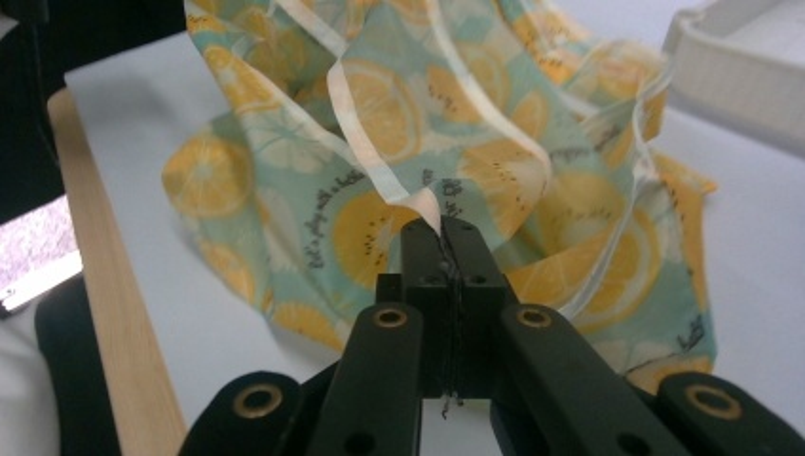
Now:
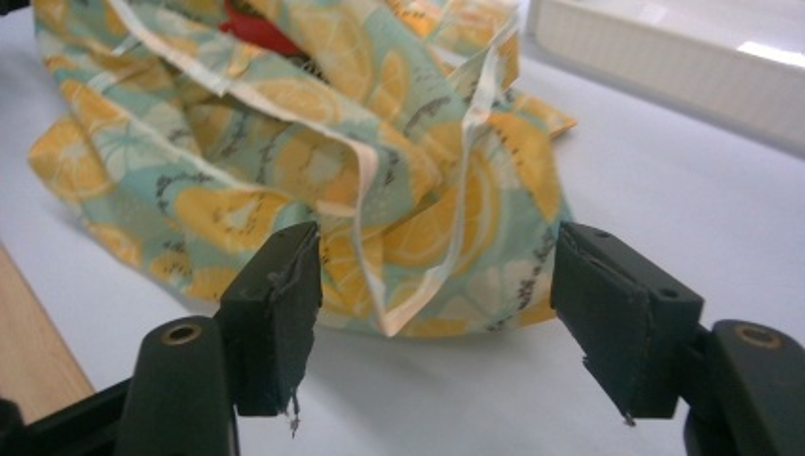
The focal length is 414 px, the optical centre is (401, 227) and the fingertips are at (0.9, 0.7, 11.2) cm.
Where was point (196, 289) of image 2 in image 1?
[283, 321]
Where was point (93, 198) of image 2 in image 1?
[212, 219]
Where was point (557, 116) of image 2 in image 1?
[693, 179]
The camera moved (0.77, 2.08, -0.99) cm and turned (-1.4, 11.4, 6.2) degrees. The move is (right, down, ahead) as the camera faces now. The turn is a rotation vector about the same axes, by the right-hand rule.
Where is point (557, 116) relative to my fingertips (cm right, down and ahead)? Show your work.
Match in image 1: (693, 179)
Lens distortion: small
With the camera's turn undone = (693, 179) rotated by (1.4, -11.4, -6.2) degrees = (578, 150)
Parallax in y = 150 - 116 = 34 px
Pixels from centre = 150 - 227 = -77 px
Depth = (focal length * move down - pixels from centre * move ahead) / parallax = (414 * 2.08 - (-77) * (-0.99)) / 34 = (861.12 - 76.23) / 34 = 784.89 / 34 = 23.1 cm
Right of the camera = (x - centre x) * depth / focal length = (557 - 401) * 23.1 / 414 = 8.7 cm
Down from the camera = (y - centre y) * depth / focal length = (116 - 227) * 23.1 / 414 = -6.2 cm
Offset = (right, down, depth) - fingertips = (8.7, -6.2, 23.1) - (0.9, 0.7, 11.2) = (7.8, -6.9, 11.9) cm
Between the fingers? no
